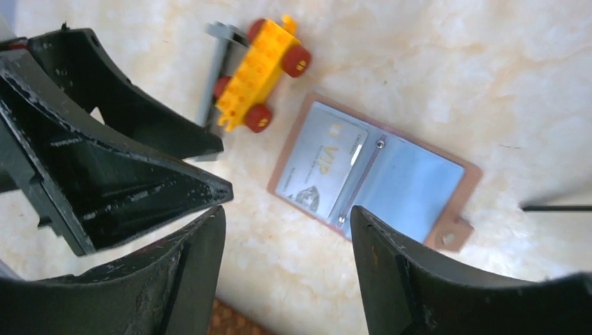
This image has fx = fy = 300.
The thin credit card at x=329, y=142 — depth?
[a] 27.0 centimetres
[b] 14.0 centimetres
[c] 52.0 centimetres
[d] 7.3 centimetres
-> [a]
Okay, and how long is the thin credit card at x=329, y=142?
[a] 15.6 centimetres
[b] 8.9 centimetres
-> [b]
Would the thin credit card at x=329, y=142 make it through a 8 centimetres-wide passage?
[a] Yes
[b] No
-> [a]
